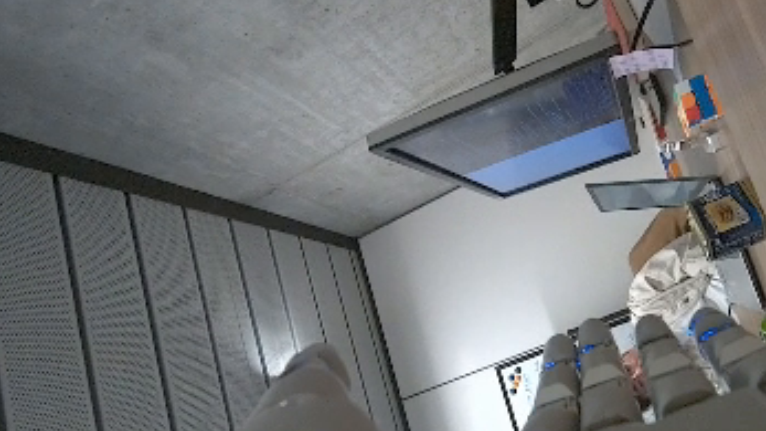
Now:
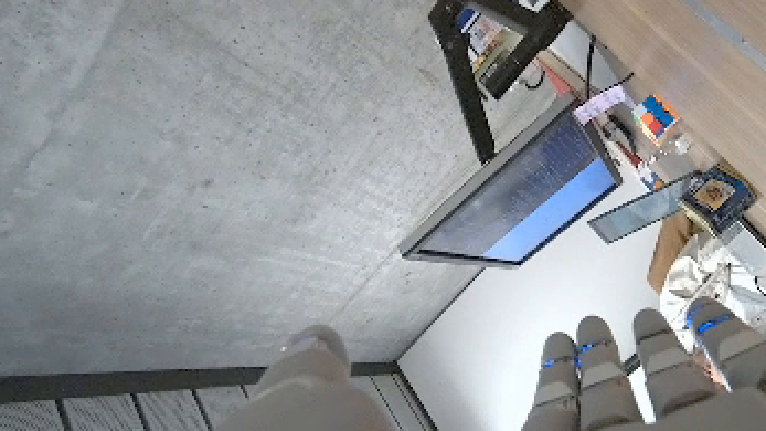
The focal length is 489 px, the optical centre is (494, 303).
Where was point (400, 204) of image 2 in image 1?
[403, 79]
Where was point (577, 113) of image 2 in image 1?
[613, 62]
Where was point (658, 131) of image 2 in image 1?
[694, 120]
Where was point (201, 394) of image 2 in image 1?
[135, 202]
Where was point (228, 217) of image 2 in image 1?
[200, 18]
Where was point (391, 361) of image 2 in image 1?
[353, 237]
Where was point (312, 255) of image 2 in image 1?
[291, 97]
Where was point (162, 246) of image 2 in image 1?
[113, 22]
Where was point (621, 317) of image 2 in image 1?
[591, 280]
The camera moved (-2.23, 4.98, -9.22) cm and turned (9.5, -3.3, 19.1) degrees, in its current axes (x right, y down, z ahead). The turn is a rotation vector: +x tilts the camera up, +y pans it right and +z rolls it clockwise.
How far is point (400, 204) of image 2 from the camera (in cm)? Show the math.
Same point in image 1: (403, 79)
Lens distortion: small, but non-square pixels can throw off triangulation
Depth by eye ≈ 185.8 cm
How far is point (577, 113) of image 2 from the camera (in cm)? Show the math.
Same point in image 1: (613, 62)
Lens distortion: small, but non-square pixels can throw off triangulation
Depth by eye ≈ 76.7 cm
